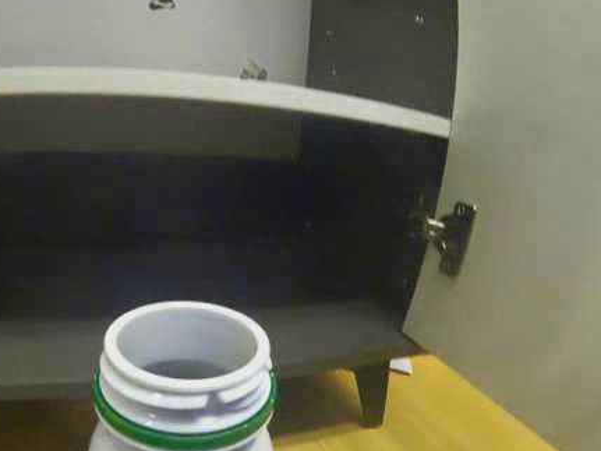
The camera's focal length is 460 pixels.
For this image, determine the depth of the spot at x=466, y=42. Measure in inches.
approx. 12.3 in
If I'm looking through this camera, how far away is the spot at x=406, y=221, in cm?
approx. 37.4 cm
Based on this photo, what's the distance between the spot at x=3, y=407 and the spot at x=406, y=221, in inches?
approx. 15.6 in
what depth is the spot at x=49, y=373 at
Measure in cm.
approx. 21.9 cm
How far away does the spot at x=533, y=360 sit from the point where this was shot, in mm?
approx. 253 mm
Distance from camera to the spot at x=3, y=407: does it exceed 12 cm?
yes
